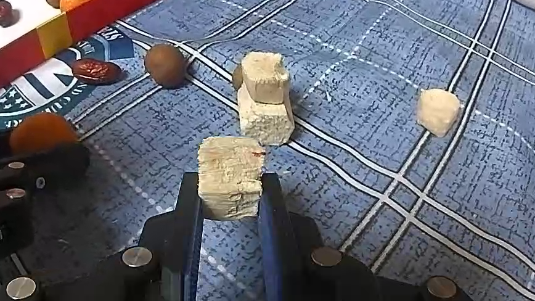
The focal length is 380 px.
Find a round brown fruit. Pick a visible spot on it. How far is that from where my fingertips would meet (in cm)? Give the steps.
Where the fingertips would meet: at (230, 200), depth ≈ 12.9 cm
Round brown fruit: at (165, 64), depth ≈ 21.4 cm
Ahead = object depth - fingertip depth = 21.4 - 12.9 = 8.5 cm
Right of the fingertips ≈ -3.6 cm
Down from the fingertips ≈ -5.4 cm
Total distance = √(ahead² + right² + down²) = √(8.5² + (-3.6)² + (-5.4)²) = 10.7 cm
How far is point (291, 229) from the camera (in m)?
0.087
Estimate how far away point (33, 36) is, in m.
0.239
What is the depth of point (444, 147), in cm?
17.7
